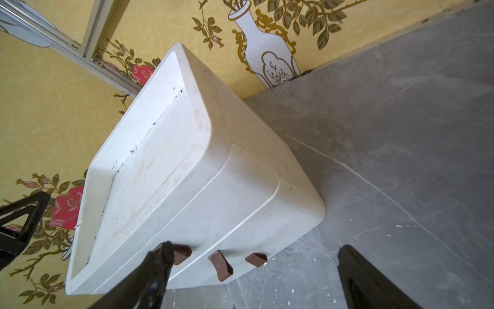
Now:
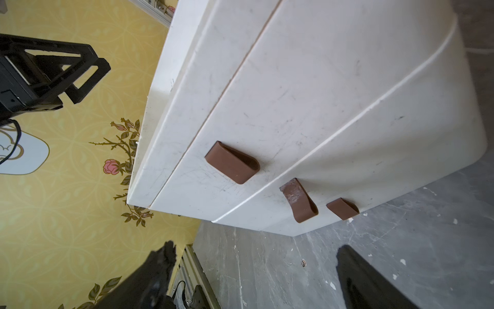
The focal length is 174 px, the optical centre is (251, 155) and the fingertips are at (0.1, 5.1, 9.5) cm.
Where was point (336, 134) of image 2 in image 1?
[237, 226]
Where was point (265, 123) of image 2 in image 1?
[193, 230]
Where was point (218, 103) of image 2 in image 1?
[162, 227]
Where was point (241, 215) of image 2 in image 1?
[181, 279]
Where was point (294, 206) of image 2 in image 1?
[218, 269]
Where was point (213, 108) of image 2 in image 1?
[159, 230]
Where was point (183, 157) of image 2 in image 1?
[134, 255]
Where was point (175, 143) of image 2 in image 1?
[131, 248]
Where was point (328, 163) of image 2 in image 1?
[238, 238]
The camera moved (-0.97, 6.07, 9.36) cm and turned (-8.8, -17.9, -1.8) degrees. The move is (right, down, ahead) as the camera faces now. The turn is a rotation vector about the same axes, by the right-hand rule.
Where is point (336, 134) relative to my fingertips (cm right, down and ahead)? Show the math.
In image 1: (237, 226)
Lens distortion: small, but non-square pixels can throw off triangulation
Estimated depth ≈ 11.5 cm
Right of the camera = (x − centre x) × depth / focal length = (336 − 251) × 11.5 / 174 = 5.6 cm
Down from the camera = (y − centre y) × depth / focal length = (134 − 155) × 11.5 / 174 = -1.4 cm
From the fingertips = (right, down, depth) − fingertips = (5.6, -1.4, 11.5) − (0.1, 5.1, 9.5) = (5.5, -6.5, 2.0) cm
Is that point where the fingertips would close? no
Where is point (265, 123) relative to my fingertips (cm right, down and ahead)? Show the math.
In image 1: (193, 230)
Lens distortion: small, but non-square pixels can throw off triangulation
Estimated depth ≈ 10.6 cm
Right of the camera ≈ 0.8 cm
Down from the camera ≈ -1.8 cm
From the fingertips = (right, down, depth) − fingertips = (0.8, -1.8, 10.6) − (0.1, 5.1, 9.5) = (0.7, -6.9, 1.1) cm
Is that point where the fingertips would close? no
